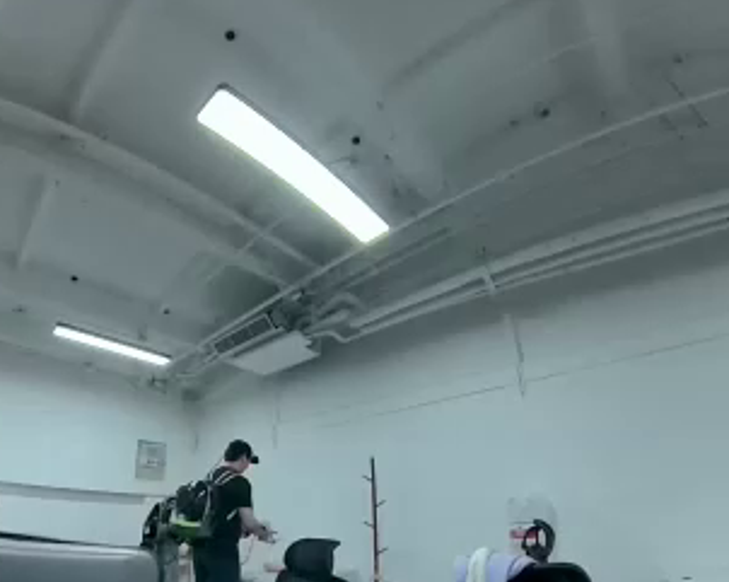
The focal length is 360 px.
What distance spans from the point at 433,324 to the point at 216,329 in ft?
7.885

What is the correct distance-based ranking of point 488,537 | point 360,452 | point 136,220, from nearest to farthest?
1. point 488,537
2. point 136,220
3. point 360,452

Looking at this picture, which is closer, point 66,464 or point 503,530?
point 503,530

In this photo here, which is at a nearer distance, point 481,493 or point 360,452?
point 481,493

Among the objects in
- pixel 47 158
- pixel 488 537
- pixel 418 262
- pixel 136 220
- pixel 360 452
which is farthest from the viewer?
pixel 418 262

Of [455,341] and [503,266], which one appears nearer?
[503,266]

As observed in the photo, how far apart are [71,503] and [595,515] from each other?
16.165 ft

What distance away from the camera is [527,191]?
9.295 ft

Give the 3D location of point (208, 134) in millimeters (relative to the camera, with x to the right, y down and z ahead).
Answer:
(-958, -1095, 2346)

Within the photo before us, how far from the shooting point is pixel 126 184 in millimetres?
2284

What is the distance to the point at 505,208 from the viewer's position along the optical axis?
3.121 meters

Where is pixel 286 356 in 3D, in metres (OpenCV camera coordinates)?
(-0.767, 0.624, 3.533)

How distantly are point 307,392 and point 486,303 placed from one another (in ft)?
6.387

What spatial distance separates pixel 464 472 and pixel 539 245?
1610mm

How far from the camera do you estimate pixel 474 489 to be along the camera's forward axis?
7.742 ft

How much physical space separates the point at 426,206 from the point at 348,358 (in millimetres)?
1547

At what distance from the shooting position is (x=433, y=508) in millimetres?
2431

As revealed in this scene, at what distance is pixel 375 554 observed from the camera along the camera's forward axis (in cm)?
228.9

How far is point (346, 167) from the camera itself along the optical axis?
2543 millimetres

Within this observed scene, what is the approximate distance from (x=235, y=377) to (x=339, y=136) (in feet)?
10.806

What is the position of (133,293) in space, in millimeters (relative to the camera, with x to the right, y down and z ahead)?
(-2287, -110, 3289)

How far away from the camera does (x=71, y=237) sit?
2.563 m

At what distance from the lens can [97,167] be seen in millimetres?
2127
